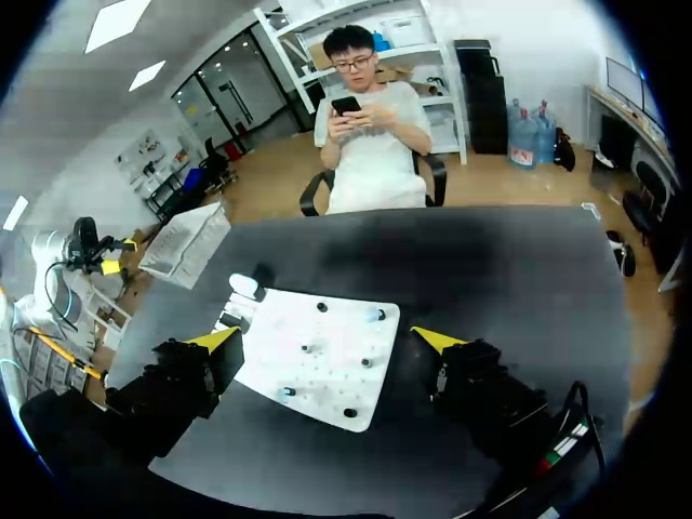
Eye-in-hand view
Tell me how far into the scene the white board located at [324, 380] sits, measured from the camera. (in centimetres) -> 23.8
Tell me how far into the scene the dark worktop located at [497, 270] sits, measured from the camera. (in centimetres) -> 24.3
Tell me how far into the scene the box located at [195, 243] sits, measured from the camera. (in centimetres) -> 48.5
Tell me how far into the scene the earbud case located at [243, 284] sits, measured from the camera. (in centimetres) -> 35.6
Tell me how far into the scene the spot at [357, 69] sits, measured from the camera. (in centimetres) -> 64.0
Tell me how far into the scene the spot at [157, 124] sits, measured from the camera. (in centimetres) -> 287.6
